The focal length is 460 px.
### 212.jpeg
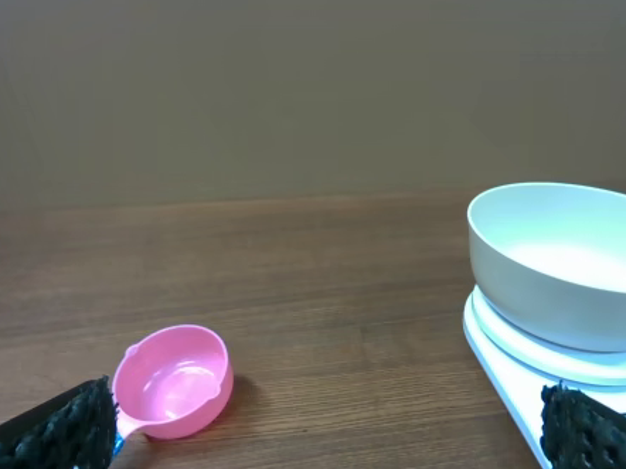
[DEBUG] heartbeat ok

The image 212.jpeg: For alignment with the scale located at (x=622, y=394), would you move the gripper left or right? right
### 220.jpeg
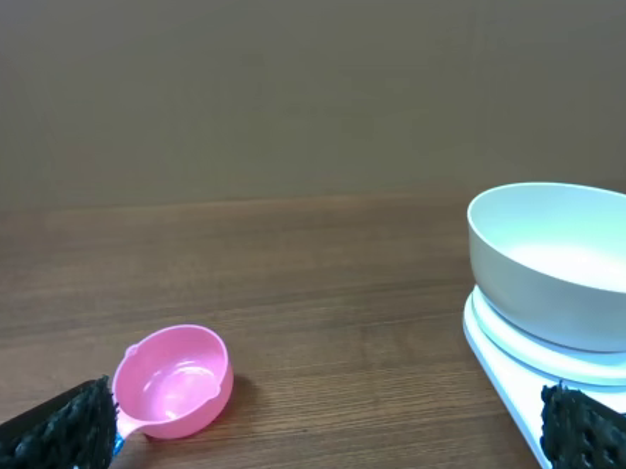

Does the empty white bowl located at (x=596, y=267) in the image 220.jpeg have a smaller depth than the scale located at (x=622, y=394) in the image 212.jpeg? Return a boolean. false
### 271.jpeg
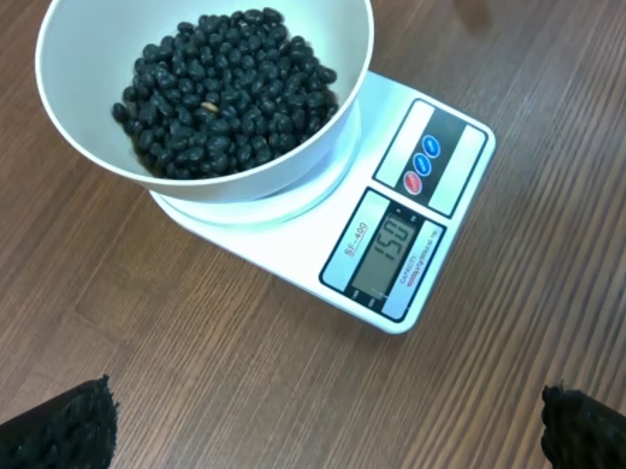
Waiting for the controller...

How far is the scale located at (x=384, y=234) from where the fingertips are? about 192 mm
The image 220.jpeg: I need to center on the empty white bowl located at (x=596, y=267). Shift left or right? right
